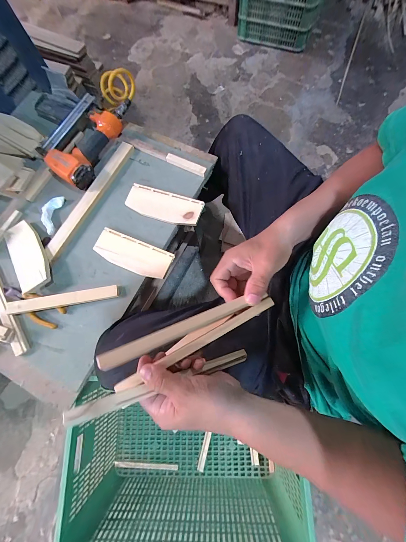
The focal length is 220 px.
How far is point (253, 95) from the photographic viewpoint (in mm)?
1195

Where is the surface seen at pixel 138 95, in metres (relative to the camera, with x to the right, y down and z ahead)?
(-0.369, -1.008, 1.252)

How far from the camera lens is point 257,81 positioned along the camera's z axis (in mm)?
1199

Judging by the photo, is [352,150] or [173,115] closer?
[352,150]

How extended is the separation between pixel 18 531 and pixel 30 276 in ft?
3.300

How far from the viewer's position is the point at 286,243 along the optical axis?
0.304 metres

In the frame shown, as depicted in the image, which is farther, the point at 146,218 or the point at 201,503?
the point at 201,503

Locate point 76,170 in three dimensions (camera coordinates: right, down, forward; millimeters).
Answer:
(-295, -234, 508)

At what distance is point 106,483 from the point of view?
2.450ft

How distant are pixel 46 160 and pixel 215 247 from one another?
2.136 feet

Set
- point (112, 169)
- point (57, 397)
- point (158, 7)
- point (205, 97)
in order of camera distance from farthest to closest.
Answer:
point (158, 7), point (205, 97), point (112, 169), point (57, 397)

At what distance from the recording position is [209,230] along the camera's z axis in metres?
1.002

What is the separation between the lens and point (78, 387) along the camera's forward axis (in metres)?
0.442

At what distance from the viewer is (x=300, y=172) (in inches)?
18.42

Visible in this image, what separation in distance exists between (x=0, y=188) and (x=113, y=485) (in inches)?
37.49

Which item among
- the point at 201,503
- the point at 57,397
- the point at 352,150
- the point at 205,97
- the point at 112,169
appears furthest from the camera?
the point at 205,97

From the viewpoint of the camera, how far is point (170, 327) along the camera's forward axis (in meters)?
0.271

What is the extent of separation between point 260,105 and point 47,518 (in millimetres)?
2010

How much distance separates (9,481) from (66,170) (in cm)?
114.6

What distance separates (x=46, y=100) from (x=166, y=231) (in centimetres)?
56.7

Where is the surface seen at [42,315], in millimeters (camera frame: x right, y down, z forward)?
(-352, 98, 477)

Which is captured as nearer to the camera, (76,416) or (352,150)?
(76,416)

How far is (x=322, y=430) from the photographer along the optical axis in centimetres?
25.9
